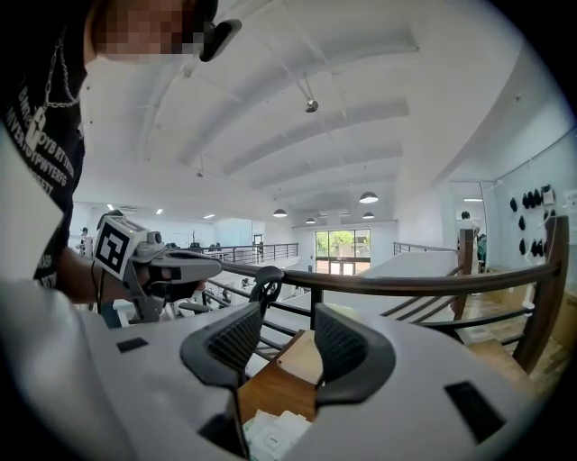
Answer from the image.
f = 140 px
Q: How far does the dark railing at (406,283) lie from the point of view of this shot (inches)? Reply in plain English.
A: The distance from the camera to the dark railing at (406,283) is 17.4 inches.
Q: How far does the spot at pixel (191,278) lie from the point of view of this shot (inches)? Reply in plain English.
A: The distance from the camera to the spot at pixel (191,278) is 6.7 inches.
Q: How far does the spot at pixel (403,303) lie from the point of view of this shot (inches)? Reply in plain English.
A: The distance from the camera to the spot at pixel (403,303) is 54.8 inches.
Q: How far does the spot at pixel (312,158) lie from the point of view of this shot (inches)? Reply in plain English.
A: The distance from the camera to the spot at pixel (312,158) is 146.9 inches.
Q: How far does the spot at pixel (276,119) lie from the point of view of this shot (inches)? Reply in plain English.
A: The distance from the camera to the spot at pixel (276,119) is 92.6 inches.
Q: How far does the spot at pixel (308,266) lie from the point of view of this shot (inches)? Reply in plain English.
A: The distance from the camera to the spot at pixel (308,266) is 236.5 inches.
